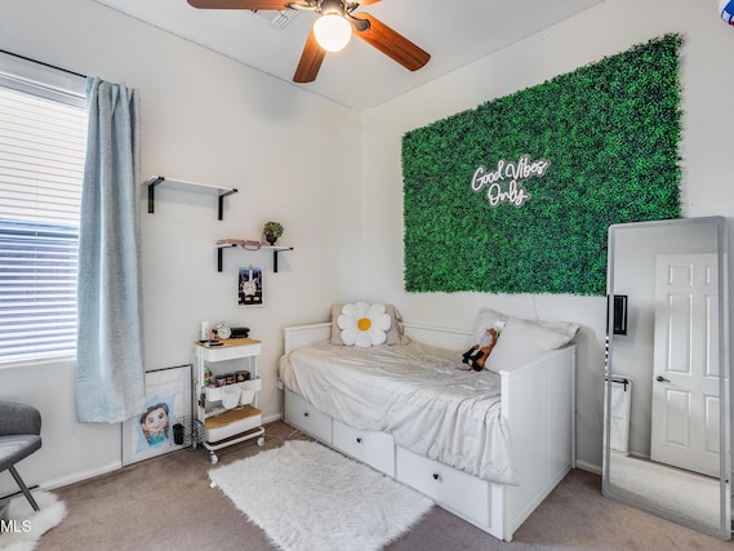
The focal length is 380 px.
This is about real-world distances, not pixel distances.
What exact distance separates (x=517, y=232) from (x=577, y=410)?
1.22 m

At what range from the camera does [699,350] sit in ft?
6.50

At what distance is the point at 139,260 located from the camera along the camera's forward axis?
2.27m

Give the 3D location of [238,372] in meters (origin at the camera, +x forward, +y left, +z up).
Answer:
(2.78, 0.97, -0.73)

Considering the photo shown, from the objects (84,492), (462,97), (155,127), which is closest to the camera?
(84,492)

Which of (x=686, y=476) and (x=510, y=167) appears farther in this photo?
(x=510, y=167)

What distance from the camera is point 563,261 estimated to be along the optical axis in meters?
2.48

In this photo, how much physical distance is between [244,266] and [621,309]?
2.53m

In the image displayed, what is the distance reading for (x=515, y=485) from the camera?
1666 mm

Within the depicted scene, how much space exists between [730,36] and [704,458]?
6.97ft

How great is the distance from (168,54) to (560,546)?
361cm

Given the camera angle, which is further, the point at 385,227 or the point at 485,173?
the point at 385,227

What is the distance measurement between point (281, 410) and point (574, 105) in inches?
122

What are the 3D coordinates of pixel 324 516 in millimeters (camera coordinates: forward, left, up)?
(1833, 211, -1181)

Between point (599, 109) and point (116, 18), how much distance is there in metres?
3.04

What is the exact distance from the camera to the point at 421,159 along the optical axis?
3.26 m

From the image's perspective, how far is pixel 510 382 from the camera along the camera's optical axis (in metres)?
1.71

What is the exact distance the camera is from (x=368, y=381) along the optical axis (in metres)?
2.31

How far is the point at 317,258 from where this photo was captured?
135 inches

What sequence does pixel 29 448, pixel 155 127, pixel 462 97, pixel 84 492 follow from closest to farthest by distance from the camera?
pixel 29 448 → pixel 84 492 → pixel 155 127 → pixel 462 97

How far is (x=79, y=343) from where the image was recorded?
82.4 inches

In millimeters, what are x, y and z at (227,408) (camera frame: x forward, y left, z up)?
(2522, 952, -904)

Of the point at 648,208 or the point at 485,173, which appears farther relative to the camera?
the point at 485,173
